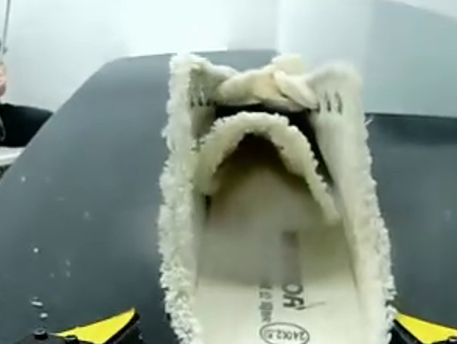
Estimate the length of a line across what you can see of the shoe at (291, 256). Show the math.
True size ≈ 7.4 cm
Edge pixels: (160, 256), (389, 256)
Size in the image = 389 - 160 = 229 px
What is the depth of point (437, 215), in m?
0.216
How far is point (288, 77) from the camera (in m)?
0.186
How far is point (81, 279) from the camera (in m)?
0.154
